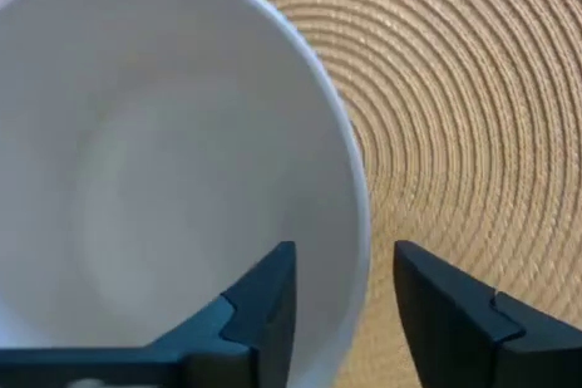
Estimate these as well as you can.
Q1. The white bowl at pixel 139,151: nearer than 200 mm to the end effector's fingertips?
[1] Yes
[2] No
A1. 1

